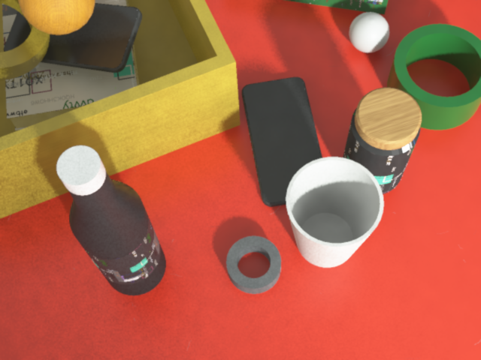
Q1. I'd like the distance from the camera to the phone @ <279, 133>.
A1. Approx. 74.2 cm.

Q2. I'd like the distance from the camera to the spot at <116, 174>.
A2. Approx. 73.9 cm.

Q3. I'd like the distance from the camera to the cup @ <333, 209>.
A3. Approx. 70.2 cm.

Q4. I'd like the distance from the camera to the jar @ <384, 134>.
A4. Approx. 61.7 cm.

Q5. I'd like the distance from the camera to the spot at <368, 10>.
A5. Approx. 80.5 cm.

Q6. I'd like the distance from the camera to the spot at <331, 221>.
A6. Approx. 70.6 cm.

Q7. Range to the spot at <320, 337>?
A7. Approx. 66.4 cm.

